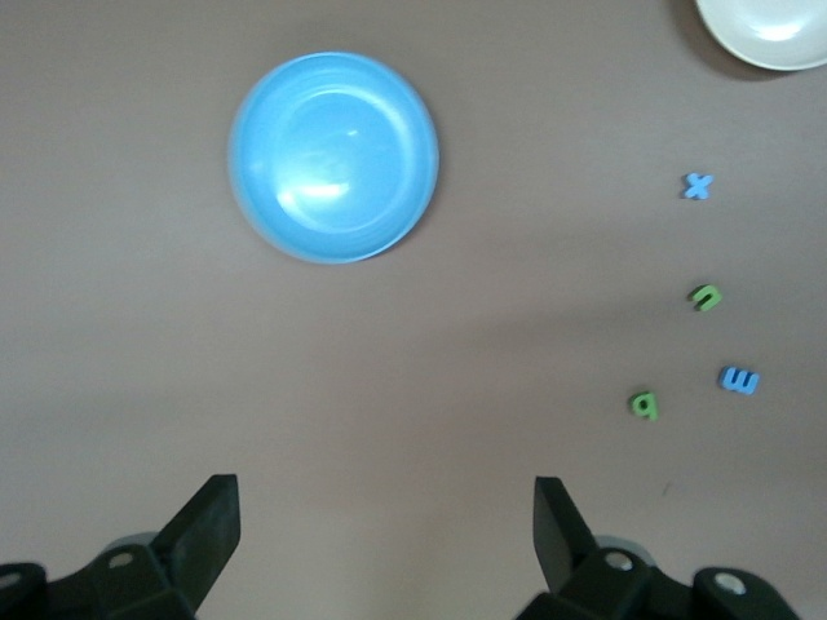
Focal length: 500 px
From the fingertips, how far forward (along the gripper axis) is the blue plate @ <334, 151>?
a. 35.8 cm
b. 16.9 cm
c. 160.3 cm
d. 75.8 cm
a
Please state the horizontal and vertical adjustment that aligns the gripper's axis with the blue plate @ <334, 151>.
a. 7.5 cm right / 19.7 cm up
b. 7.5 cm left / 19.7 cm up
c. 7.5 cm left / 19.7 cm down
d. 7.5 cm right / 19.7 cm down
b
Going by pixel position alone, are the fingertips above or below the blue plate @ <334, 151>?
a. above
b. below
b
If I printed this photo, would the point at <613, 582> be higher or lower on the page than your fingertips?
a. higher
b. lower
b
